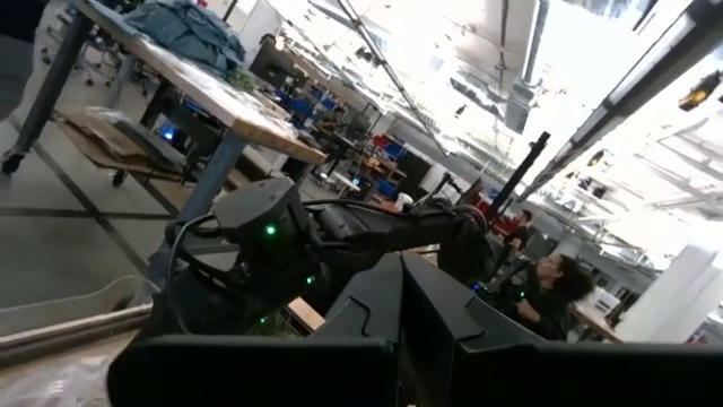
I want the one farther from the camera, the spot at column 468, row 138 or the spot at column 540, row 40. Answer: spot at column 468, row 138
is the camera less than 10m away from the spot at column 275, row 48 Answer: yep
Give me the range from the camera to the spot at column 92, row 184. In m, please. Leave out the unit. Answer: 2.63
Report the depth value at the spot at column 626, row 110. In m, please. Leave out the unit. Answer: 2.61
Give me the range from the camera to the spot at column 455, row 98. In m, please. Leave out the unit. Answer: 5.15
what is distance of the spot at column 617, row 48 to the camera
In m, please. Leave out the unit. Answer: 2.81
